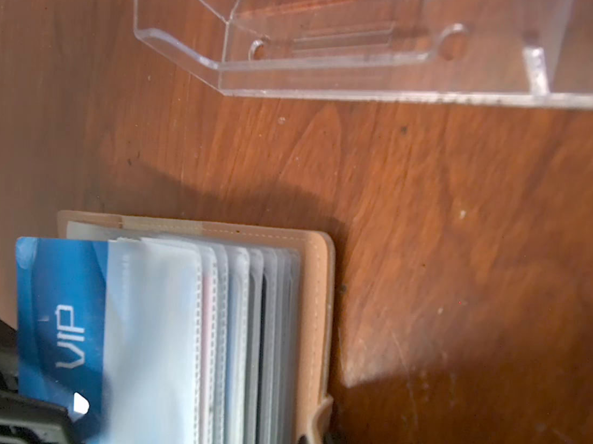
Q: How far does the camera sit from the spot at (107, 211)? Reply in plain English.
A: Around 18.6 cm.
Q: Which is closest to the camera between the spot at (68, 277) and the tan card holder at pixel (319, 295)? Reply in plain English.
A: Pretty sure it's the tan card holder at pixel (319, 295).
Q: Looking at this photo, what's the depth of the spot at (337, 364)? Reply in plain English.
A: Close to 9.2 cm.
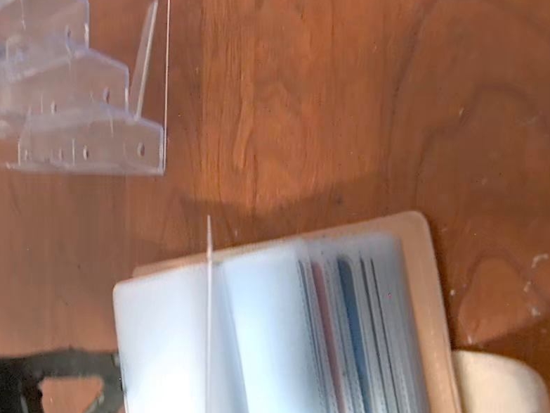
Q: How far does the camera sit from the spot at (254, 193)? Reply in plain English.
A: Around 20.1 cm.
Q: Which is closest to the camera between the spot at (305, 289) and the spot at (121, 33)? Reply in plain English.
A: Pretty sure it's the spot at (305, 289).
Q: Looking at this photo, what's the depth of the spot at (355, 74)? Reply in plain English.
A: Close to 17.0 cm.
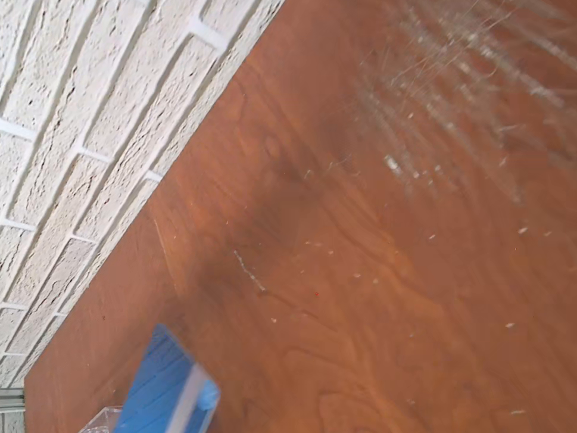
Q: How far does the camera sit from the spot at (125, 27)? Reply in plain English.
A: Around 34.2 cm.
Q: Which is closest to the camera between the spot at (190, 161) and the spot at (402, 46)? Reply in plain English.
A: Pretty sure it's the spot at (402, 46).
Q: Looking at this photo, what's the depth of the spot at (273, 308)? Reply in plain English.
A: Close to 34.6 cm.
